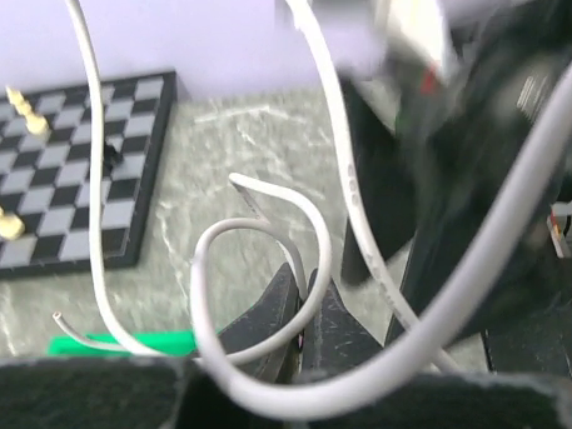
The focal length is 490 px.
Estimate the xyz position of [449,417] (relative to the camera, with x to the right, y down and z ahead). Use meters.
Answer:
(0.011, 0.013, 0.031)

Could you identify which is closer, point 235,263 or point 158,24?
point 235,263

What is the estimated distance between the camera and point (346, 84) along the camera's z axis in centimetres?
24.4

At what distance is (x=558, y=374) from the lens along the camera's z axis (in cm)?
38.4

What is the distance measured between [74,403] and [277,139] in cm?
59.1

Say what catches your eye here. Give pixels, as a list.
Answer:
- white cable (200, 289)

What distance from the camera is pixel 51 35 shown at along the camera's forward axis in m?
0.672

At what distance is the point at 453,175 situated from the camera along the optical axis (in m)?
0.161

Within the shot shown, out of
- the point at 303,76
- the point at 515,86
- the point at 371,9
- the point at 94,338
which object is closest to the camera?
the point at 515,86

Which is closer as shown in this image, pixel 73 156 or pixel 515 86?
pixel 515 86

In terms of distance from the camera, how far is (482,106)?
153mm

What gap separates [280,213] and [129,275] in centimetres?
17.4

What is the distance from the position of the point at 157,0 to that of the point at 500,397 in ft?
2.234

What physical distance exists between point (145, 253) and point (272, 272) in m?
0.147

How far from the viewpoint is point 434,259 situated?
179 millimetres

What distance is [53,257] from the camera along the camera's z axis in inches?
21.34

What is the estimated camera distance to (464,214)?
0.167m

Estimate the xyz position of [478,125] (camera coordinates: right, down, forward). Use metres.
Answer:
(0.062, -0.029, 0.153)
